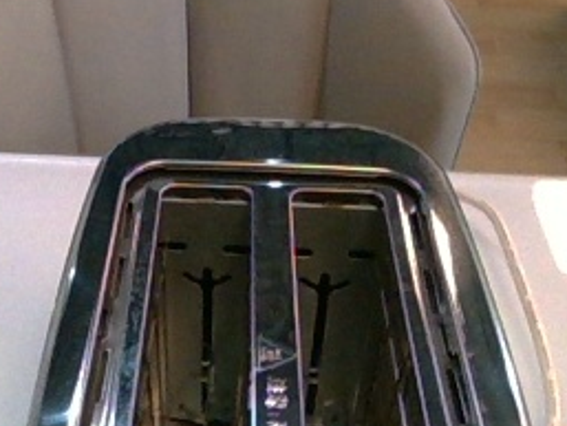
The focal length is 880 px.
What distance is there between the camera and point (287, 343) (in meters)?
0.302

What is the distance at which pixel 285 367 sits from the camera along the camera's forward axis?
0.294 m

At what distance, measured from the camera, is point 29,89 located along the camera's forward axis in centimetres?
78.5

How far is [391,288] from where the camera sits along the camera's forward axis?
348mm

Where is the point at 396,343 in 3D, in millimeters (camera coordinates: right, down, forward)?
(39, 46, 332)

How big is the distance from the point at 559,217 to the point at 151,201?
41.2cm

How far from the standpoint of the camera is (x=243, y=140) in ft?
1.273

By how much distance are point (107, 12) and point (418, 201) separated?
1.761ft

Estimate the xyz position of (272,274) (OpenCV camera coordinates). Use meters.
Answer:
(-0.005, 0.022, 0.329)

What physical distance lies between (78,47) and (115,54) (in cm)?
3.8

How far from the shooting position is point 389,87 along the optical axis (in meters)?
0.870

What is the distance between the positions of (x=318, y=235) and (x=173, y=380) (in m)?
0.115

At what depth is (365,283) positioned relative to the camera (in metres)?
0.394

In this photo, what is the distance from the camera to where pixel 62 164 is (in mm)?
705

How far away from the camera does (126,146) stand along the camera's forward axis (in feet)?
1.260

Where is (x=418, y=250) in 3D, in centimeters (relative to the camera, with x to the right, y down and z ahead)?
(5.0, 1.3, 35.1)
